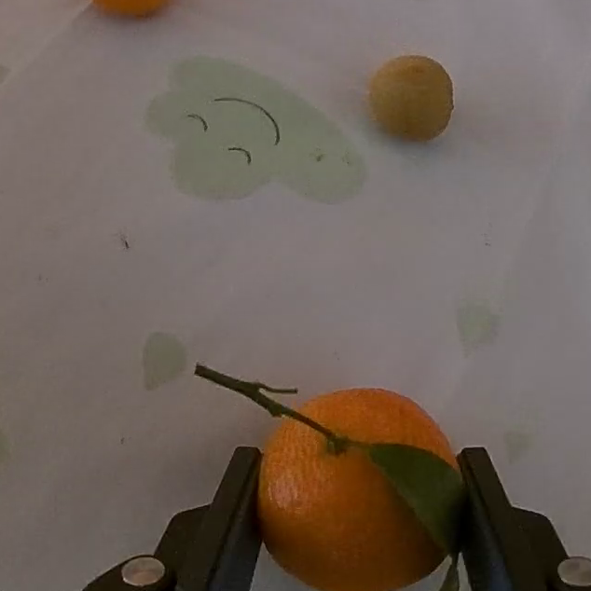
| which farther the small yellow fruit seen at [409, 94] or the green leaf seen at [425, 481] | the small yellow fruit |
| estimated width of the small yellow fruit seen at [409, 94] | 23mm |
